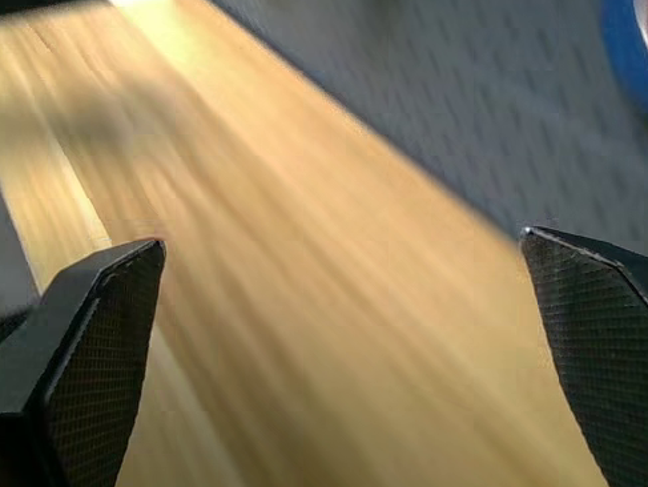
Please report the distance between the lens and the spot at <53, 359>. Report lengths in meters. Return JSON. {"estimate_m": 0.062}
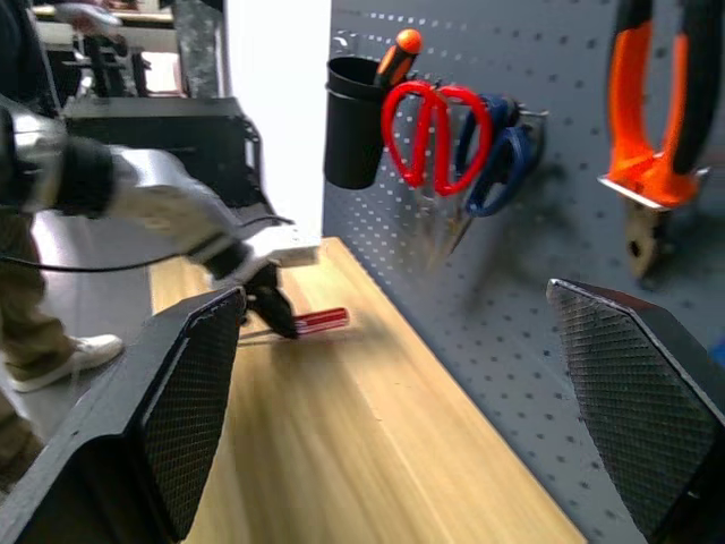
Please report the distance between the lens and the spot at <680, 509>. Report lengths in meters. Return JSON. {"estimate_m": 0.064}
